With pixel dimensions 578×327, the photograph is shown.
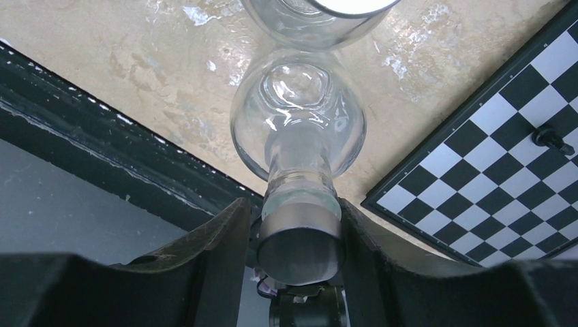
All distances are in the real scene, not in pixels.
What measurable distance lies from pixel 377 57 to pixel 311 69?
0.529ft

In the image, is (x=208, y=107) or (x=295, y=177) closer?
(x=295, y=177)

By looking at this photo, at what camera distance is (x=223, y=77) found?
1.026 ft

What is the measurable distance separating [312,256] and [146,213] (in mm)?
364

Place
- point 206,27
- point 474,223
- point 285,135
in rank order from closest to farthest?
1. point 285,135
2. point 206,27
3. point 474,223

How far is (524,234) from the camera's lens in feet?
1.367

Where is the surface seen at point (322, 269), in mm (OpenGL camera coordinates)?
(11, -39, -114)

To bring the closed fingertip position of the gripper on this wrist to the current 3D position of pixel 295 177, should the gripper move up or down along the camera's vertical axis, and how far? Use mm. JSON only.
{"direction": "up", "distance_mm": 22}

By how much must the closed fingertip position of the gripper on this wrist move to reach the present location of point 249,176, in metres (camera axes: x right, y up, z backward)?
(-0.057, 0.015, -0.234)

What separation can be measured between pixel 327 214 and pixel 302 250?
0.017 m

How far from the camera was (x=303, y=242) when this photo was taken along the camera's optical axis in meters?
0.107

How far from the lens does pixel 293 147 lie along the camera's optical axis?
161 millimetres

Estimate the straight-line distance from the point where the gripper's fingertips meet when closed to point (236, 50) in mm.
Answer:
216

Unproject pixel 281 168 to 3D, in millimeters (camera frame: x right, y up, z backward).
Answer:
(-7, -1, -145)

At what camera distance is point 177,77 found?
31.2 centimetres

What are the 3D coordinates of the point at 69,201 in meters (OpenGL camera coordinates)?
(-0.302, -0.045, -0.393)

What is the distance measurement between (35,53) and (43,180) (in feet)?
0.537

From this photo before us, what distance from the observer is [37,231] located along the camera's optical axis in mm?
421

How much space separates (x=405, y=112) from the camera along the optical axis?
33.4 centimetres

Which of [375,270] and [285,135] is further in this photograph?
[285,135]

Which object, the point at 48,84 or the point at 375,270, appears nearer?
the point at 375,270

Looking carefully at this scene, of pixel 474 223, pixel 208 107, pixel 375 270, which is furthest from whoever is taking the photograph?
pixel 474 223

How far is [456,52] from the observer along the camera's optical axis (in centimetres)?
29.9

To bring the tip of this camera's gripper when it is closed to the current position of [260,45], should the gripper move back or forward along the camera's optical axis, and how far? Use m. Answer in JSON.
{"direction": "forward", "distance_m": 0.145}

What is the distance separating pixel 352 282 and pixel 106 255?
18.30 inches

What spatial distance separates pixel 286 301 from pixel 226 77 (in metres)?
0.265

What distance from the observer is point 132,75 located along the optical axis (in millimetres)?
310
